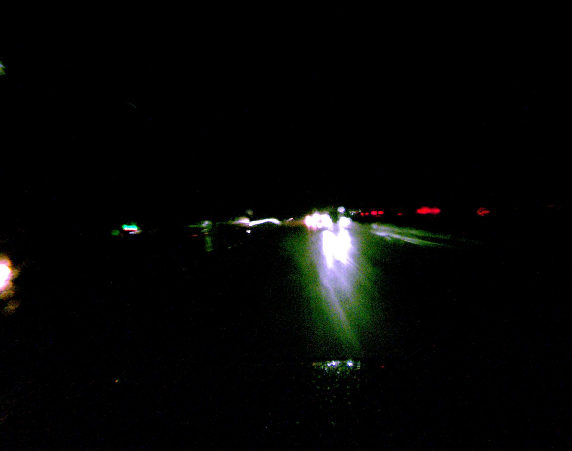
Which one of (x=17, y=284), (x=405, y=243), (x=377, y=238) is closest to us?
(x=17, y=284)

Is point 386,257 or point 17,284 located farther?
point 386,257

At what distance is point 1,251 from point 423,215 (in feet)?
71.4

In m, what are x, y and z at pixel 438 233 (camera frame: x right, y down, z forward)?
(7.53, 0.39, 13.16)

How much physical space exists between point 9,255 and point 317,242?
14511 mm

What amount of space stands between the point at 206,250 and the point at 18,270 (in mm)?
6743

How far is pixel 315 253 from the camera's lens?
12.0m

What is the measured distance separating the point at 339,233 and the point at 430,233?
34.4 feet

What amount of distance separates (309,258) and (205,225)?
4098mm

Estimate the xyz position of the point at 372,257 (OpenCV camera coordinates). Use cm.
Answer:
(345, 122, 1063)

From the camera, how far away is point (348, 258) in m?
10.4

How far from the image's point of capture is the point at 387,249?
1250 centimetres

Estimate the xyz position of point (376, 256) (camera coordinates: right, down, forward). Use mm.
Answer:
(3656, 1197, 10809)

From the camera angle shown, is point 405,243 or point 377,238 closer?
point 405,243

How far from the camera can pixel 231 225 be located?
1345 centimetres

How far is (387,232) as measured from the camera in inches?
818

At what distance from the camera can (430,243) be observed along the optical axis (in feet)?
45.2

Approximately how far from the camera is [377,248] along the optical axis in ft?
43.0

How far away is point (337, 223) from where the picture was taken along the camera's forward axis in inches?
1335

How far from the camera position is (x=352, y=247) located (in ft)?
45.5

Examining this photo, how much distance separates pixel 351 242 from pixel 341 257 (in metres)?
5.50

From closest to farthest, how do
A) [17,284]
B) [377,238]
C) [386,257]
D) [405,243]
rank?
[17,284] → [386,257] → [405,243] → [377,238]
